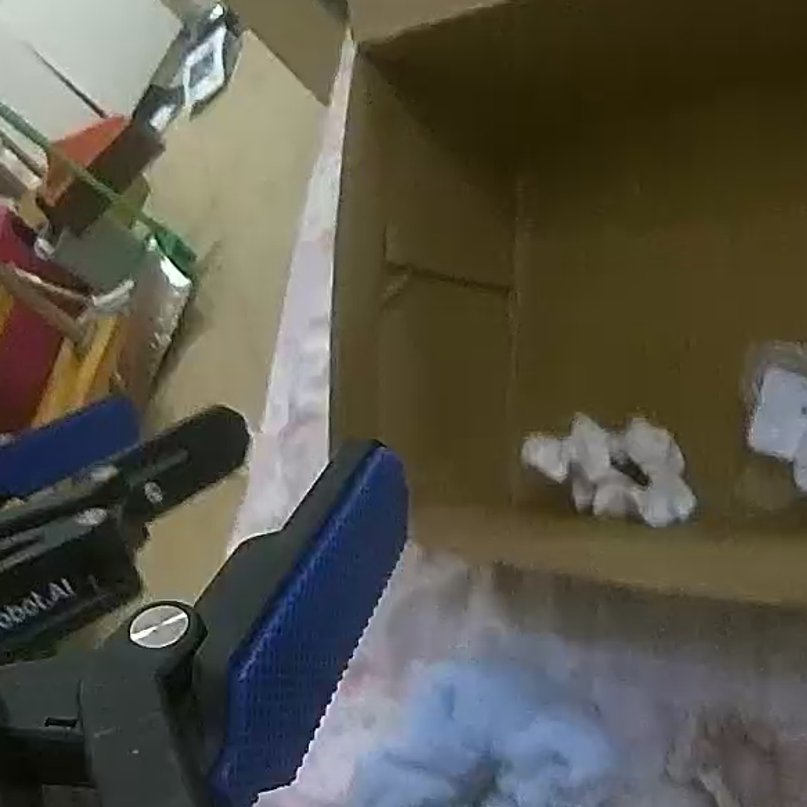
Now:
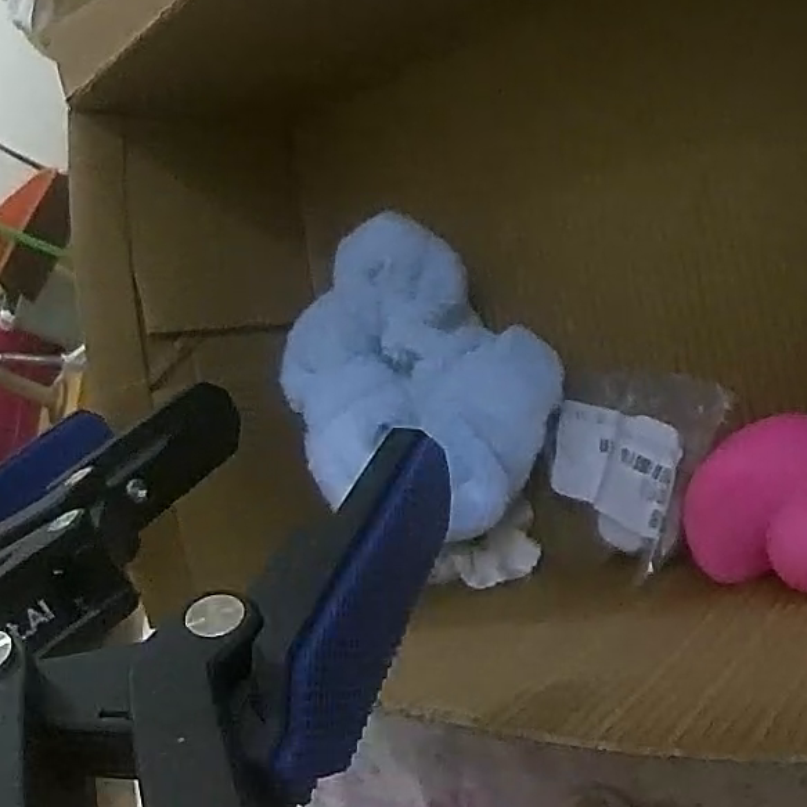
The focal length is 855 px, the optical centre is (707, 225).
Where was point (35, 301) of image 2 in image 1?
[80, 236]
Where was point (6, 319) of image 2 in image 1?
[42, 248]
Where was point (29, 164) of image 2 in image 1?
[96, 110]
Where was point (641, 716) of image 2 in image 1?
out of view
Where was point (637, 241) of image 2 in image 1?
out of view
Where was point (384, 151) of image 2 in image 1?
[614, 159]
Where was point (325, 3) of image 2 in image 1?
[639, 28]
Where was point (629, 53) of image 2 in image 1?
out of view
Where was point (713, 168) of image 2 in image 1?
out of view
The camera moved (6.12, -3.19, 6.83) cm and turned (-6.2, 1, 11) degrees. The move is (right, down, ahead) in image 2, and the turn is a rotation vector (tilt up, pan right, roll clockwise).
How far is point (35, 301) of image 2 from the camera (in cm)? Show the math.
Match in image 1: (80, 236)
Lens distortion: too large to triangulate
Estimated depth ≈ 137.1 cm
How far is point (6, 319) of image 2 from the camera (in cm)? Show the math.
Match in image 1: (42, 248)
Lens distortion: too large to triangulate
Estimated depth ≈ 143.2 cm
